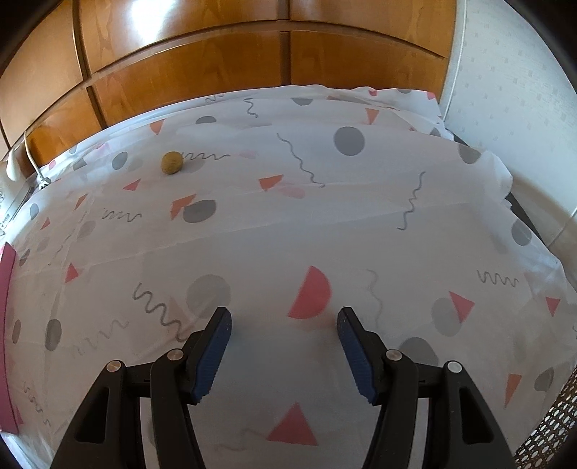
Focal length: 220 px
Operator: Compare the depth of the surface at (335, 245) and the surface at (207, 184); which is closer to the camera?
Robot: I'd say the surface at (335, 245).
Operator: Tell me if the table at (361, 224) is beyond 8 cm from the camera. Answer yes or no.
Robot: yes
Operator: Of the surface at (390, 215) and the surface at (389, 115), which sits deeper in the scene?
Robot: The surface at (389, 115), it's more distant.
